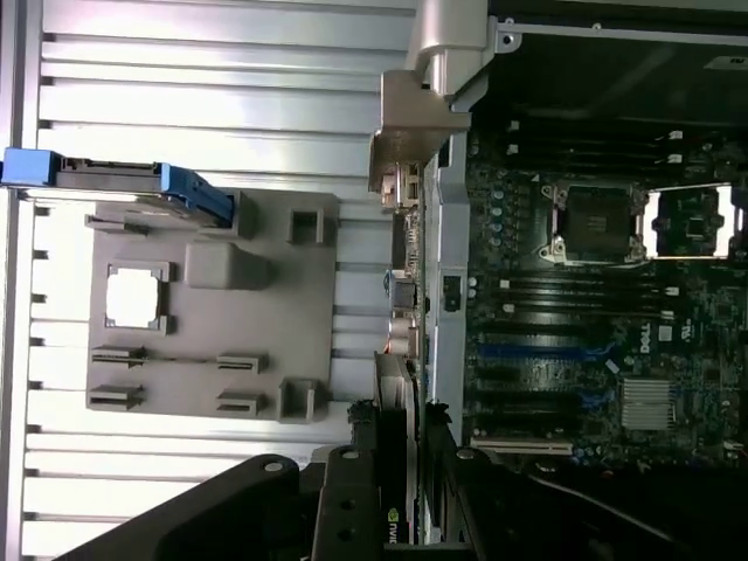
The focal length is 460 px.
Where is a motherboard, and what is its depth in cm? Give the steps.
Pixel: (609, 279)
Edge pixels: (605, 124), (605, 465)
Apparent span = 465 - 124 = 341 px
Physical span ≈ 30.7 cm
Distance = focal length × physical span / apparent span = 460 × 30.7 / 341 = 41.4 cm
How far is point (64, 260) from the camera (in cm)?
42.5
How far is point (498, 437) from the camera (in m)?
0.405
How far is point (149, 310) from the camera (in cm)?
39.8
